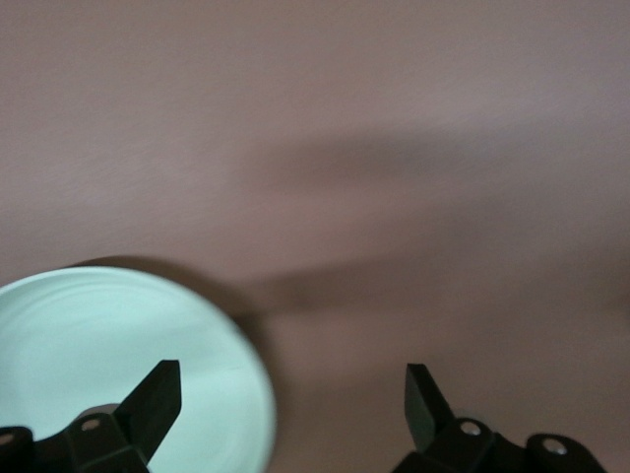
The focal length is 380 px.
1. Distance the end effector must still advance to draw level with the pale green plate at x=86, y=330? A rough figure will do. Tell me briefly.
Roughly 71 millimetres.
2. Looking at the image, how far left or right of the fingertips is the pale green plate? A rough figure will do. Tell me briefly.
Close to 134 millimetres left.
